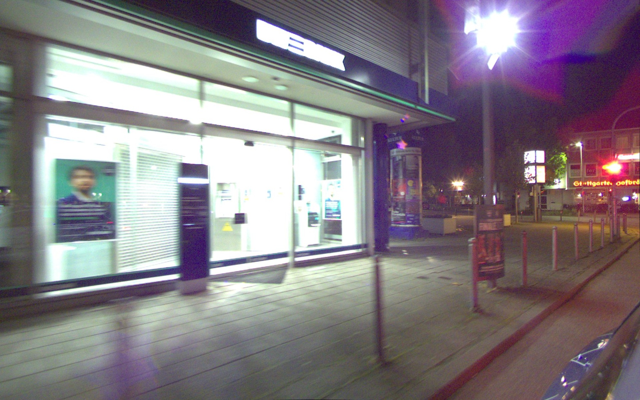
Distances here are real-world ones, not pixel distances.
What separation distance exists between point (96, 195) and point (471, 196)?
203ft

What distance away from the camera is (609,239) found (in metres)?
12.3

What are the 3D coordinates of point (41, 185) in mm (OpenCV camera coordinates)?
(-3654, -142, 4404)

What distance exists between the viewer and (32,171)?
14.0 ft

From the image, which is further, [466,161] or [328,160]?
[466,161]

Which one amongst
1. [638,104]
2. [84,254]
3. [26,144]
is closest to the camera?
[26,144]

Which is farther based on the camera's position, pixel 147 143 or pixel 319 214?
pixel 319 214

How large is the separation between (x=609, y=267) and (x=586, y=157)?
4557cm

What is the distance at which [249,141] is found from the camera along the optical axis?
21.2 ft

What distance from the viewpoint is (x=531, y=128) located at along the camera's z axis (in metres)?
40.7

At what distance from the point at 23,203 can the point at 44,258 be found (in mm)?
734

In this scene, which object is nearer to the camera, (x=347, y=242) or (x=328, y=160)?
(x=347, y=242)

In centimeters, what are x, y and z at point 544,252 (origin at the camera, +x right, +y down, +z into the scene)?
(619, 147, 898)

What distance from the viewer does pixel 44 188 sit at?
4.43 m

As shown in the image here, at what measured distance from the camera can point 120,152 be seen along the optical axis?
6755 millimetres

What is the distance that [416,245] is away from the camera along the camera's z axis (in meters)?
10.4

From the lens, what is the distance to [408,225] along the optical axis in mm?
12486

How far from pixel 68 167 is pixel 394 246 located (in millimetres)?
8130

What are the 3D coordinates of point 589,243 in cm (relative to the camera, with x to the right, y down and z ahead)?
(913, 151, 1102)

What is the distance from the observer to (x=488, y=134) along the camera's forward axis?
550 cm

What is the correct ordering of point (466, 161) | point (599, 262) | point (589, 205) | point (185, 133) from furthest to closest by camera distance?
point (466, 161) > point (589, 205) > point (599, 262) > point (185, 133)

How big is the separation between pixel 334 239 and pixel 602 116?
51.8m

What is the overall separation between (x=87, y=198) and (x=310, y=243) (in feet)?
20.7
